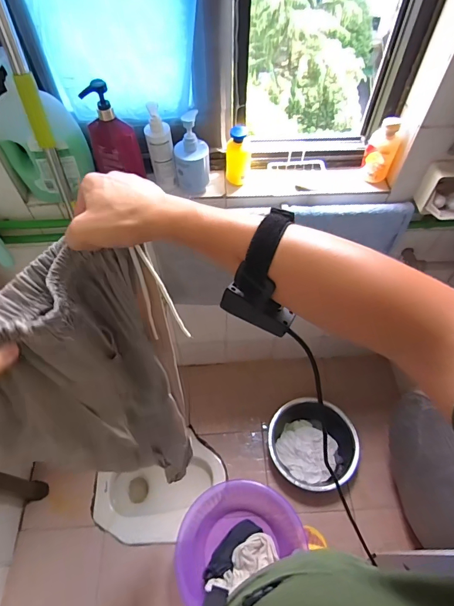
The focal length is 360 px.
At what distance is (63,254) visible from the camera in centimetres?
36.2

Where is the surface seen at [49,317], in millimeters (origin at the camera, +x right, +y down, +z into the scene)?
(-160, 13, 329)

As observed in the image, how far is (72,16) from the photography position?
663mm

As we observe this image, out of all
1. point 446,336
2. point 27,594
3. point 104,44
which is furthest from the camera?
point 27,594

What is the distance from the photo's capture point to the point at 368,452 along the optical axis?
4.568 feet

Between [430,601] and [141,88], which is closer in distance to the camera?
[430,601]

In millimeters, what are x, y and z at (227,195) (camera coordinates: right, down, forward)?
(1, -262, 885)

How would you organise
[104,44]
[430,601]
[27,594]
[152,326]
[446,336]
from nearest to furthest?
[446,336] → [430,601] → [152,326] → [104,44] → [27,594]

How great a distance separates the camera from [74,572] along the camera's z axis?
1.24 meters

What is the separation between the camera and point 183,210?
0.30m

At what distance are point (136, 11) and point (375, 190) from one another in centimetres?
63.4

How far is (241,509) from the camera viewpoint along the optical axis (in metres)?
1.34

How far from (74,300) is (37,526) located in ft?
4.35

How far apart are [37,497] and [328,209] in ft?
4.59

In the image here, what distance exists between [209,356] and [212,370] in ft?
0.74

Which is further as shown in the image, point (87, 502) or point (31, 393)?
point (87, 502)

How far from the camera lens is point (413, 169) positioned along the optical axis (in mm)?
828

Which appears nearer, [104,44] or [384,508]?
[104,44]

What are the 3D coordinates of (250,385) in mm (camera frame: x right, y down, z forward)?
(99, 345, 1522)

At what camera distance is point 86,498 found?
135.2 cm

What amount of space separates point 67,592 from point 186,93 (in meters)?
1.55

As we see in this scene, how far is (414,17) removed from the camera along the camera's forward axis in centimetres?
68.6

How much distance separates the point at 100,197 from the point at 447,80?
0.69m
